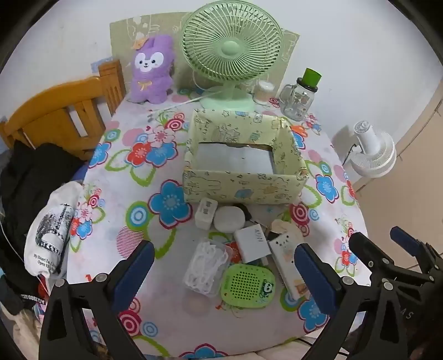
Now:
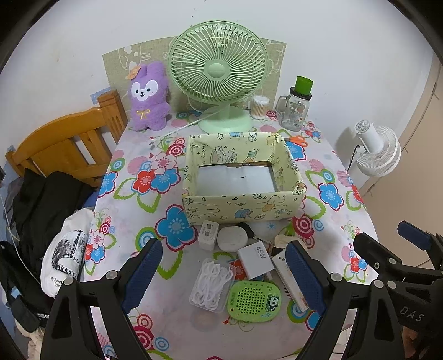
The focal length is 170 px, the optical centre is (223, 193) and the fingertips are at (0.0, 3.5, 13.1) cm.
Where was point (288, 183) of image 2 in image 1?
[290, 169]
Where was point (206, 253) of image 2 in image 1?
[202, 232]
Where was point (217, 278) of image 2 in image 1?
[212, 259]
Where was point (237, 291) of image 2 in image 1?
[231, 274]
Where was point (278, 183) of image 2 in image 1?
[278, 168]
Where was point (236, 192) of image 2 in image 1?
[240, 170]
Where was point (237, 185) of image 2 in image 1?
[236, 165]
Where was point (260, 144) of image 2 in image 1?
[264, 126]
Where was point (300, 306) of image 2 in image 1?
[293, 294]
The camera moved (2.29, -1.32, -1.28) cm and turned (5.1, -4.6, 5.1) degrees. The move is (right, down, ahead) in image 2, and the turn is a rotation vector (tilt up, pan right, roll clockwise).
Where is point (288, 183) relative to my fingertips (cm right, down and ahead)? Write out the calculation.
Same point in image 1: (290, 169)
Lens distortion: small
Without the rotation = (290, 169) rotated by (-5.1, 4.6, -5.1) degrees = (304, 177)
Shift in x = 304 − 288 = 16 px
Pixels from centre = 304 − 223 = 81 px
Depth = (focal length × move right − pixels from centre × move ahead) / shift = (170 × 2.29 − 81 × (-1.28)) / 16 = (389.3 − (-103.68)) / 16 = 492.98 / 16 = 30.8 cm
Right of the camera ≈ 12.4 cm
Down from the camera ≈ -1.8 cm
Offset = (right, down, depth) − fingertips = (12.4, -1.8, 30.8) − (0.0, 3.5, 13.1) = (12.4, -5.3, 17.7) cm
If I closed now, would that point be between the fingertips? no
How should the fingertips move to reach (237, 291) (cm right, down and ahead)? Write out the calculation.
Same point in image 1: (231, 274)
Lens distortion: noticeable, but triangulation still works here
Without the rotation = (231, 274) rotated by (-5.1, 4.6, -5.1) degrees = (254, 293)
Shift in x = 254 − 237 = 17 px
Pixels from centre = 254 − 223 = 31 px
Depth = (focal length × move right − pixels from centre × move ahead) / shift = (170 × 2.29 − 31 × (-1.28)) / 17 = (389.3 − (-39.68)) / 17 = 428.98 / 17 = 25.2 cm
Right of the camera ≈ 2.3 cm
Down from the camera ≈ 16.5 cm
Offset = (right, down, depth) − fingertips = (2.3, 16.5, 25.2) − (0.0, 3.5, 13.1) = (2.3, 13.0, 12.1) cm
If I closed now, would that point be between the fingertips? no
